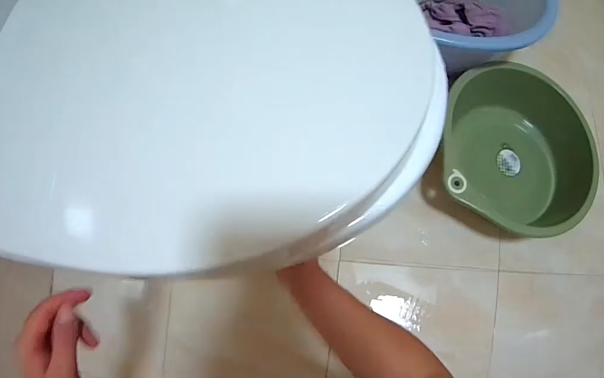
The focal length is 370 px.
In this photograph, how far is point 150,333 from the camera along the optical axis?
0.600 metres

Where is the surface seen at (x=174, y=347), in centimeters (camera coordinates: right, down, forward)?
(-22.9, 28.5, 58.8)

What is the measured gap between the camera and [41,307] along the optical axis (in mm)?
227

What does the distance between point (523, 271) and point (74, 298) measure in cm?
69.0

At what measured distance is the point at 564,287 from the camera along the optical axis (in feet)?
1.775

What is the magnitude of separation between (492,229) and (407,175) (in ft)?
1.524

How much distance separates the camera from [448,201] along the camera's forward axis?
0.627m

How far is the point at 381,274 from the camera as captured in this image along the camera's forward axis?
2.008 feet

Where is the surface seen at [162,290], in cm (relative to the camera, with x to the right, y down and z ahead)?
(-25.4, 18.4, 61.4)

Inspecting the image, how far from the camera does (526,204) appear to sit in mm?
613

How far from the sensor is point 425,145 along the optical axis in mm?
249

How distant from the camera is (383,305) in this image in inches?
23.22

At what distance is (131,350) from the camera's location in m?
0.596

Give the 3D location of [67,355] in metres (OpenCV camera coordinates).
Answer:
(-0.182, 0.127, 0.219)
